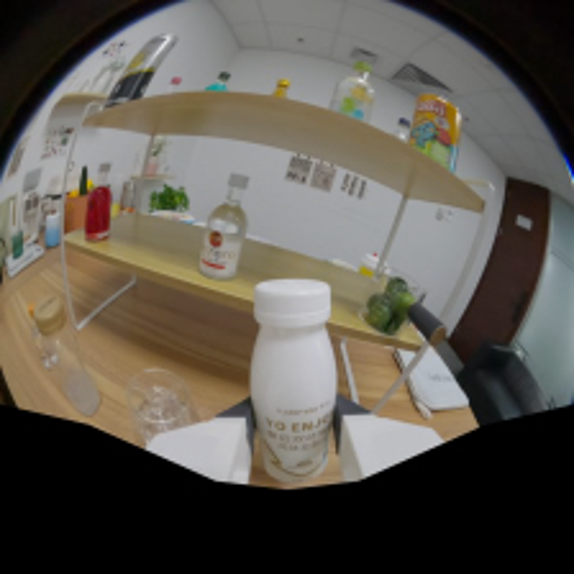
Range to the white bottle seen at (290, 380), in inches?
From the viewpoint of this photo, the white bottle seen at (290, 380) is 3.7 inches away.
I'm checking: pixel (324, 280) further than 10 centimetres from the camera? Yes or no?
Yes.
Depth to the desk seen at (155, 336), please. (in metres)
Seen from the camera, the desk seen at (155, 336) lies at a depth of 0.311 metres.
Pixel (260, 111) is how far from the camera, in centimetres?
From the viewpoint of this photo, pixel (260, 111) is 13.9 centimetres away.
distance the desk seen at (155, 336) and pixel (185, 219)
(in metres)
The real-world distance between the desk seen at (155, 336) and pixel (185, 219) is approximately 0.406 metres.
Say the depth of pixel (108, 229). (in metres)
The camera sees pixel (108, 229) at a depth of 0.209 metres.
